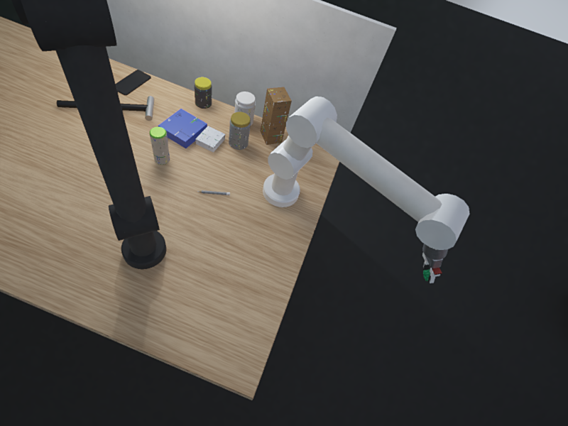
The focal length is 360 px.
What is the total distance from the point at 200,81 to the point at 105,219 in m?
0.631

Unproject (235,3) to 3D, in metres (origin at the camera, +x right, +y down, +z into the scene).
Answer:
(-0.201, -0.864, 1.469)

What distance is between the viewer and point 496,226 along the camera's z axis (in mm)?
2573

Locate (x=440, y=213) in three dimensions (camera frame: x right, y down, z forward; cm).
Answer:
(37.9, 0.1, 86.1)

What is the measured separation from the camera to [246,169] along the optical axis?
4.261ft

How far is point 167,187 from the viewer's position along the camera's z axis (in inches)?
47.02

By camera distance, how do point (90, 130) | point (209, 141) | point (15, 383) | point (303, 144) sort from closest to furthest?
1. point (90, 130)
2. point (303, 144)
3. point (209, 141)
4. point (15, 383)

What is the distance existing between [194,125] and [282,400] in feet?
4.342

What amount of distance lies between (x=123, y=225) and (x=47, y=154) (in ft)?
1.856

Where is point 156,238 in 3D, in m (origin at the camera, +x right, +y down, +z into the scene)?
(-0.376, 0.074, 1.048)

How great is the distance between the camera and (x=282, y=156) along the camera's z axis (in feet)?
3.444

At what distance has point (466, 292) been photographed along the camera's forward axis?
2.218m

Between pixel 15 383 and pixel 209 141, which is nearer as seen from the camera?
pixel 209 141

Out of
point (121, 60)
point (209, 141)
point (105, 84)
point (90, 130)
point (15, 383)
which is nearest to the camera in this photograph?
point (105, 84)

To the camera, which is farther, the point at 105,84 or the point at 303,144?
the point at 303,144

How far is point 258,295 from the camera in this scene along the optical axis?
3.420 ft

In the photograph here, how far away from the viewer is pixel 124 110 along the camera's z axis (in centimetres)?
135.5

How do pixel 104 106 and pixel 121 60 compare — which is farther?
pixel 121 60

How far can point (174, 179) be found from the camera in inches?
47.91

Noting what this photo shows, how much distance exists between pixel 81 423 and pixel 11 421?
0.900 feet

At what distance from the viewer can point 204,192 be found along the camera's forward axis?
1200 mm

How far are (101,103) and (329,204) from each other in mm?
1924

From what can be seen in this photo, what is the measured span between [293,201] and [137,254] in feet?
1.717
